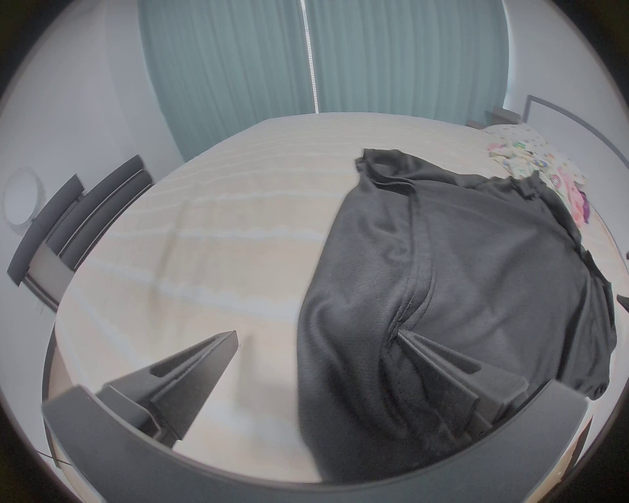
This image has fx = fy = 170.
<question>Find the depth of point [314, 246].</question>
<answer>Approximately 15.4 centimeters</answer>
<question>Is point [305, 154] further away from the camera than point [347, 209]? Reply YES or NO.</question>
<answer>YES</answer>
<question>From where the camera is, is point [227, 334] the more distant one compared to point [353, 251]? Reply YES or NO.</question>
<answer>NO</answer>
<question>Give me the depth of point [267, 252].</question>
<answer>Approximately 15.4 centimeters</answer>
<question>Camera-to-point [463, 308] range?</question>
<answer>Approximately 9.3 centimeters</answer>
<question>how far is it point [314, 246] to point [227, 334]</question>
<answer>Approximately 10.0 centimeters</answer>
